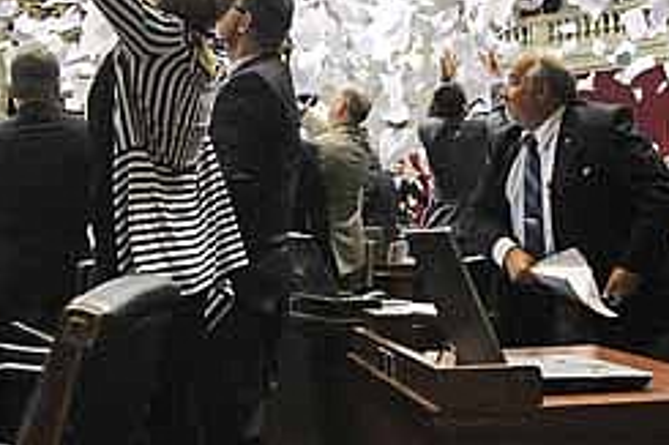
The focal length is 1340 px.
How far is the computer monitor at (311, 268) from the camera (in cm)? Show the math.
Edge pixels: (309, 236), (309, 295)
True size ≈ 18.2 cm
Apparent size = 295 - 236 = 59 px
Depth = focal length · true size / apparent size = 1340 · 18.2 / 59 = 413.4 cm
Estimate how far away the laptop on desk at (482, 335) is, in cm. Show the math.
Edge pixels: (413, 231), (639, 389)
True size ≈ 38.5 cm
Apparent size = √((639 - 413)² + (389 - 231)²) = 276 px
Depth = focal length · true size / apparent size = 1340 · 38.5 / 276 = 186.9 cm
